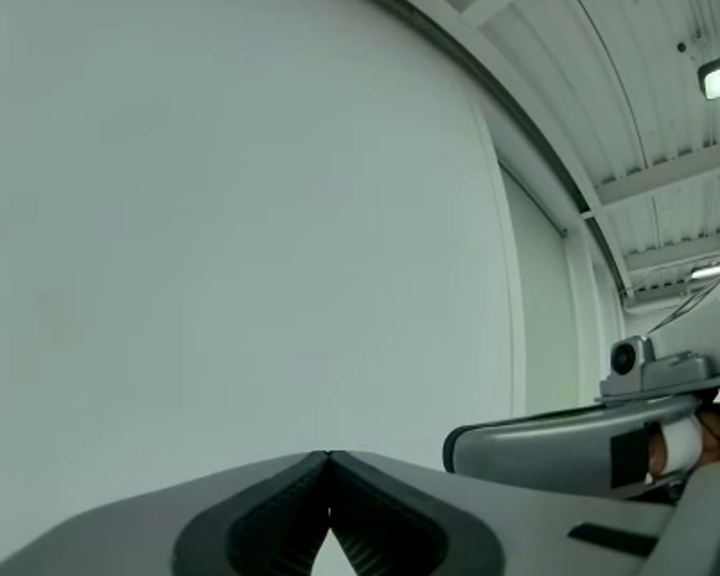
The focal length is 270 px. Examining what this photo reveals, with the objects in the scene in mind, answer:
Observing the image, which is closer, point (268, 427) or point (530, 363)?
point (268, 427)

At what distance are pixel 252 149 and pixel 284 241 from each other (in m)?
0.166

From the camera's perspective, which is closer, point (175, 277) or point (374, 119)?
point (175, 277)

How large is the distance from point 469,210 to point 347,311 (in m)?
0.524

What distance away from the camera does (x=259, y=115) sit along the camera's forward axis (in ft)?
1.384

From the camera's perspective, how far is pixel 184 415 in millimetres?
255

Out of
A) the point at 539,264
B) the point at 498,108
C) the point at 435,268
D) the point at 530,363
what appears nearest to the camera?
the point at 435,268

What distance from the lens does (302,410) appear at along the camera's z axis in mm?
342

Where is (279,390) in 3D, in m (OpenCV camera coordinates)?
(-0.106, 0.136, 0.331)

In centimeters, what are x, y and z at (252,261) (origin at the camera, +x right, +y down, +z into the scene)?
(-14.7, -3.9, 35.5)

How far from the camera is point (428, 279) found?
0.560 meters

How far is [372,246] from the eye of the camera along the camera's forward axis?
0.490 meters

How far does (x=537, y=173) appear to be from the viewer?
5.345ft

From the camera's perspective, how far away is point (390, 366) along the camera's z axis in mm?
449

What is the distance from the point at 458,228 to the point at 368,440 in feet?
1.785

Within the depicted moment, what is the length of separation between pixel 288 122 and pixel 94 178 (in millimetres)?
332

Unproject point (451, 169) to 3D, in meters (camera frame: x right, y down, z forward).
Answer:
(0.264, -0.341, 0.751)

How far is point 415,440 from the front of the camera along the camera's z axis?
0.443 m

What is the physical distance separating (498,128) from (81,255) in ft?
5.918

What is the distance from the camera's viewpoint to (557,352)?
1445 mm

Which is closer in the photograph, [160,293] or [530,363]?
[160,293]

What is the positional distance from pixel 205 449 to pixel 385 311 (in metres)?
0.347

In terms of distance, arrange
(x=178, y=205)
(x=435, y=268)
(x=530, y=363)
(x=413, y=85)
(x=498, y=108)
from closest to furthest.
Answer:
(x=178, y=205), (x=435, y=268), (x=413, y=85), (x=530, y=363), (x=498, y=108)
